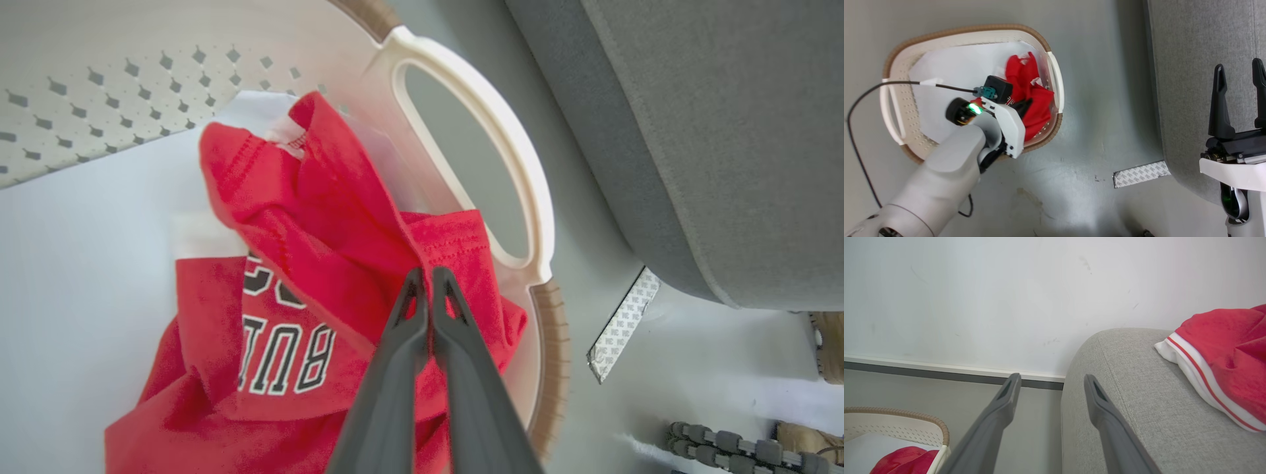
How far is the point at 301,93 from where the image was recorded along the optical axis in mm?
150

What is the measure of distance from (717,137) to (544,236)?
0.736 ft

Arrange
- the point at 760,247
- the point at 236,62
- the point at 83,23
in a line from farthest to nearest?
1. the point at 760,247
2. the point at 236,62
3. the point at 83,23

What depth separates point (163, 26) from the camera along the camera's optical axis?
0.11m

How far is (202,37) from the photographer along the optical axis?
12.3 centimetres

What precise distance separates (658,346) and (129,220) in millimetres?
551

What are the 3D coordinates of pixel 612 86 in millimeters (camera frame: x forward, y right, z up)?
(266, 160, 138)

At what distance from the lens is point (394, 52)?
0.380 ft

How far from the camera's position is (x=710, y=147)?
23.8cm

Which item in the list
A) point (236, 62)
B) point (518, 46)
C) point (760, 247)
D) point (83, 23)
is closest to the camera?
point (83, 23)

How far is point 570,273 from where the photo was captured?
1.189 ft

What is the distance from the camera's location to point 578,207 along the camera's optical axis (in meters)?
0.38

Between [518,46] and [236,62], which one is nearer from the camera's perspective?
[236,62]

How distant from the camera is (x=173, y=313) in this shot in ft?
0.51

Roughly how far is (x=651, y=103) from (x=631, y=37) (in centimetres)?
5.1

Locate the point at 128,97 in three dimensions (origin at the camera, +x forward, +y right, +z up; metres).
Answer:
(0.134, -0.128, 0.067)

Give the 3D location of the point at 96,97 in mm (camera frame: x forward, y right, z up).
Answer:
(126, -135, 63)

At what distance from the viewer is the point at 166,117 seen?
156mm

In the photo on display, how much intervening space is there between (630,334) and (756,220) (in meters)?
0.20

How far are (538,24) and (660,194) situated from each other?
0.19m

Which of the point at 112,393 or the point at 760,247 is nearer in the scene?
the point at 112,393

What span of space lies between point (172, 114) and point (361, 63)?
10.5cm

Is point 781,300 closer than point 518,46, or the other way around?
point 781,300
